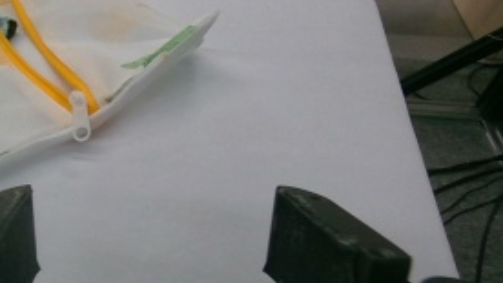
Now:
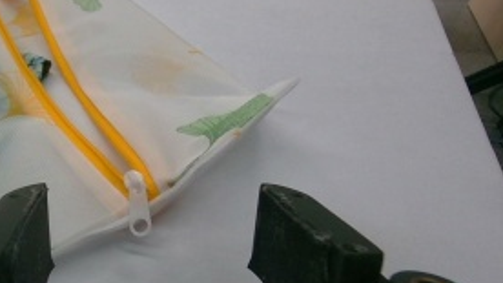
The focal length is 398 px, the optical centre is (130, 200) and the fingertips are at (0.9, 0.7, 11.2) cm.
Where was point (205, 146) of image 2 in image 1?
[140, 70]
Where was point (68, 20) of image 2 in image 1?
out of view
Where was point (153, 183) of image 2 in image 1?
[94, 100]
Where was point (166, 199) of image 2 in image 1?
[106, 114]
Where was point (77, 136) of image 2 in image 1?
[35, 75]
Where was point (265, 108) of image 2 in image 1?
[189, 35]
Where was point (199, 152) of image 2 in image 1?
[134, 74]
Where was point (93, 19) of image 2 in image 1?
out of view
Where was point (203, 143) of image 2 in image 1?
[139, 70]
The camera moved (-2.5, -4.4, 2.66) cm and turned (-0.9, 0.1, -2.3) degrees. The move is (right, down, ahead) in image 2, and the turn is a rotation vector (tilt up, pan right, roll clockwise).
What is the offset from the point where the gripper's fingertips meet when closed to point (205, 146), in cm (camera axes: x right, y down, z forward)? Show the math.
In image 1: (140, 70)
Lens distortion: small
Without the rotation = (140, 70) rotated by (0.9, -0.1, 2.3) degrees = (145, 64)
Parallax in y = 64 - 146 = -82 px
Pixels from centre = 64 - 200 = -136 px
Depth = (focal length · move down - pixels from centre · move ahead) / parallax = (398 · (-4.4) - (-136) · 2.66) / (-82) = (-1751.2 - (-361.76)) / (-82) = -1389.44 / (-82) = 16.9 cm
Right of the camera = (x - centre x) · depth / focal length = (205 - 130) · 16.9 / 398 = 3.2 cm
Down from the camera = (y - centre y) · depth / focal length = (146 - 200) · 16.9 / 398 = -2.3 cm
From the fingertips = (right, down, depth) - fingertips = (3.2, -2.3, 16.9) - (0.9, 0.7, 11.2) = (2.3, -3.0, 5.7) cm
Would closing now pinch that exact spot? no
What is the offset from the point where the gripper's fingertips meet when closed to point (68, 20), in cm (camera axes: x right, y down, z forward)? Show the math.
In image 1: out of view, so can't triangulate
Depth ≈ 25.7 cm
Right of the camera = (x - centre x) · depth / focal length = (68 - 130) · 25.7 / 398 = -4.0 cm
Down from the camera = (y - centre y) · depth / focal length = (20 - 200) · 25.7 / 398 = -11.6 cm
From the fingertips = (right, down, depth) - fingertips = (-4.0, -11.6, 25.7) - (0.9, 0.7, 11.2) = (-4.9, -12.3, 14.5) cm
Would closing now pinch that exact spot? no
